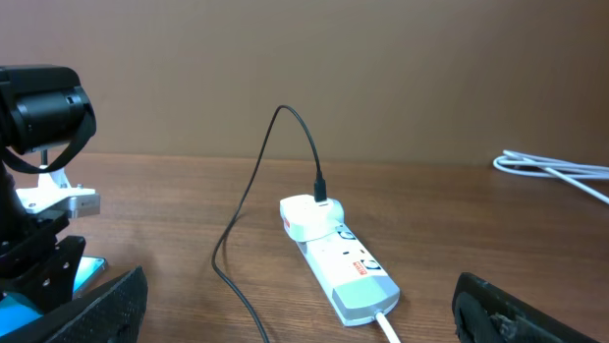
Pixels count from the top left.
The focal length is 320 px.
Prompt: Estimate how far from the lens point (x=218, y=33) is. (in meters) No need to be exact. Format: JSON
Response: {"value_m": 0.56}

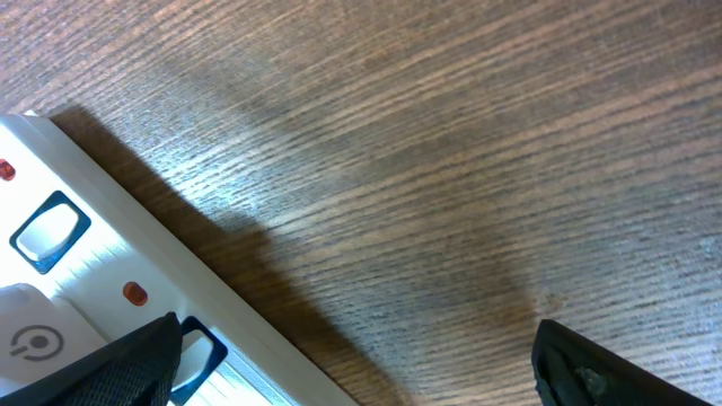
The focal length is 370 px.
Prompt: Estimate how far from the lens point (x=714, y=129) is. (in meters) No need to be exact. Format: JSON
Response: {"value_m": 0.08}

